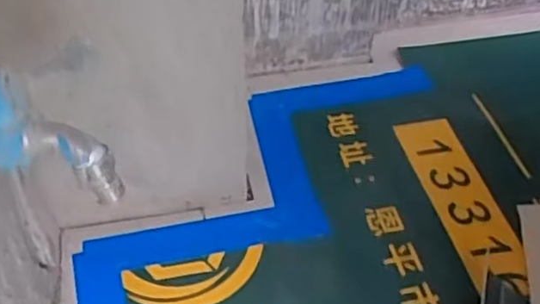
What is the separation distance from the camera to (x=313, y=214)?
0.662 meters

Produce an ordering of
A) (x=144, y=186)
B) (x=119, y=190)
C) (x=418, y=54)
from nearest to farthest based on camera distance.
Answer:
(x=119, y=190) < (x=144, y=186) < (x=418, y=54)

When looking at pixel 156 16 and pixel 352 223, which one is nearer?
pixel 156 16

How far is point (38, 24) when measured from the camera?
457mm

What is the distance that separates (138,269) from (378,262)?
23.1 centimetres

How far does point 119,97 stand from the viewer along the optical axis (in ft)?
1.704

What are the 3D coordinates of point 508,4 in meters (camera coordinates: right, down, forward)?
(0.339, -0.210, 0.917)

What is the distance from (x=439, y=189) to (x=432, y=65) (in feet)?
0.684

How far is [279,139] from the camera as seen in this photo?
2.402 ft

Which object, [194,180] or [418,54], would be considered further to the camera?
[418,54]

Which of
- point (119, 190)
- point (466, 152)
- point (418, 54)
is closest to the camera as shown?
point (119, 190)

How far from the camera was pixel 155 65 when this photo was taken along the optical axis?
1.669ft

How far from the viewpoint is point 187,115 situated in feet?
1.802

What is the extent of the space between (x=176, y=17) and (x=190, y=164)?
155 millimetres

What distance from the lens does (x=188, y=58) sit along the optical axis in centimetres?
51.1

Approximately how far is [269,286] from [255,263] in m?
0.028

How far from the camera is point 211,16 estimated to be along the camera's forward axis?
49.1 centimetres

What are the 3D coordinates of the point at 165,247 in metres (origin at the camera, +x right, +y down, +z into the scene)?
(-0.104, 0.095, 0.628)

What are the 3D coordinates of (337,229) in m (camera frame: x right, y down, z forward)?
(0.068, 0.078, 0.651)

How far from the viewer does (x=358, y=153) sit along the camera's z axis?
2.354 ft

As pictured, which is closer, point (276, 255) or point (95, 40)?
point (95, 40)

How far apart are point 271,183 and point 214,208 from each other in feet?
0.221

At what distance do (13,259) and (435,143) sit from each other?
0.474 meters
